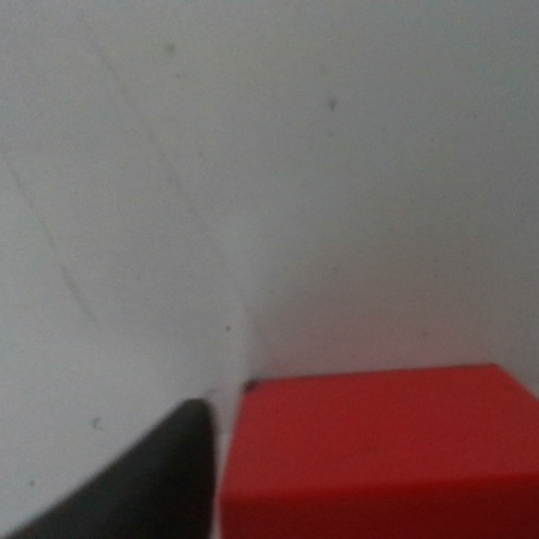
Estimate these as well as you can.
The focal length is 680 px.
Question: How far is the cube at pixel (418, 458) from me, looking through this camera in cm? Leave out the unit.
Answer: 9.7

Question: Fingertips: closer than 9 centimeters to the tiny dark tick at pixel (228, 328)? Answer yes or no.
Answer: yes

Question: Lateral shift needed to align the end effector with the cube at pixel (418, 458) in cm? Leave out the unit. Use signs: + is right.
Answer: 0.4

